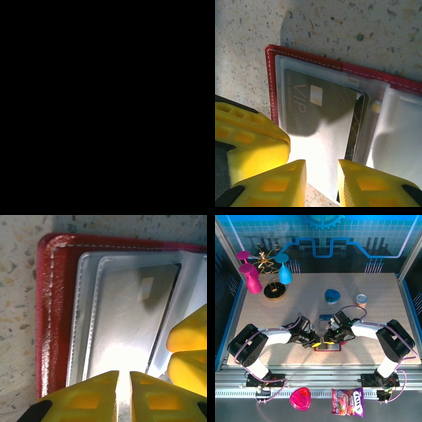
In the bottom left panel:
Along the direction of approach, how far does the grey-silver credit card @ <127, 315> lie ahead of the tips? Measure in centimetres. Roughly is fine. 1 centimetre in the pointing direction.
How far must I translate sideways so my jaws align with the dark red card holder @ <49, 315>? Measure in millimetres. About 24 millimetres to the left, I think.
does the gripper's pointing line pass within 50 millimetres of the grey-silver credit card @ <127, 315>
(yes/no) yes
